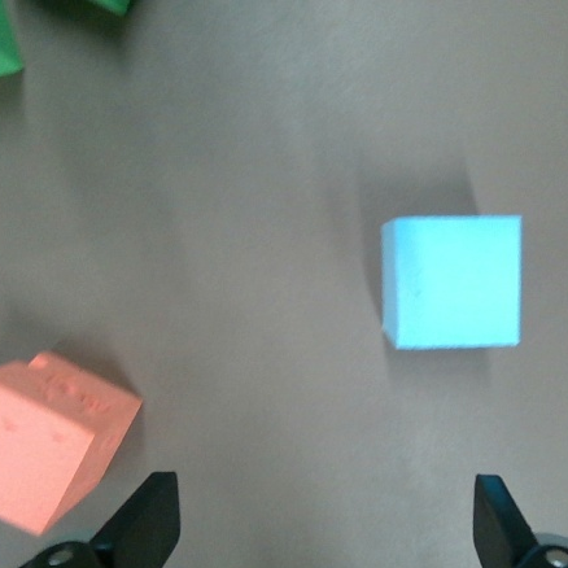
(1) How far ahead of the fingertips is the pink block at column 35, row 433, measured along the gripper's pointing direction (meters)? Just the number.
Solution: 0.071
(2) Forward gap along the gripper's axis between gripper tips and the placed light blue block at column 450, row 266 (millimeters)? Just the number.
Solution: 81
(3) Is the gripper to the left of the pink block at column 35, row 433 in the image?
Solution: no
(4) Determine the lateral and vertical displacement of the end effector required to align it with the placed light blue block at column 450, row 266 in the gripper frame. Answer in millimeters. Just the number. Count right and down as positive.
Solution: (54, -79)
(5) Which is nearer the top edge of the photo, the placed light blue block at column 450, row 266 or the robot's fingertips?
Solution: the placed light blue block at column 450, row 266
